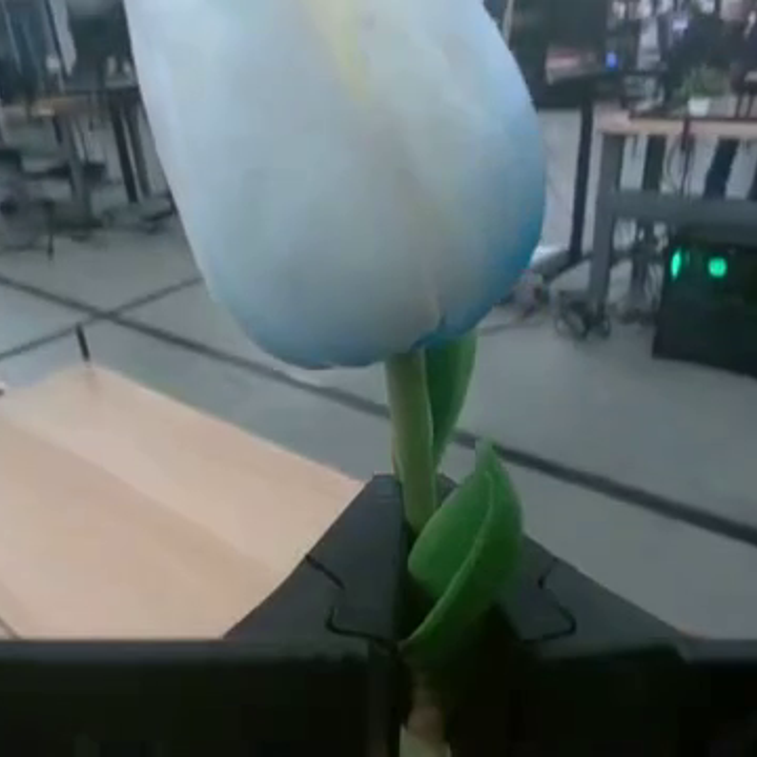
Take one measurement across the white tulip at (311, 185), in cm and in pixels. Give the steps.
Physical span ≈ 4.4 cm
Opposite edges: (171, 185), (545, 185)
Apparent span = 545 - 171 = 374 px
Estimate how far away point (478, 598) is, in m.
0.070
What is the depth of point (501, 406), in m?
2.431
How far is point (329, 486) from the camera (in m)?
0.426
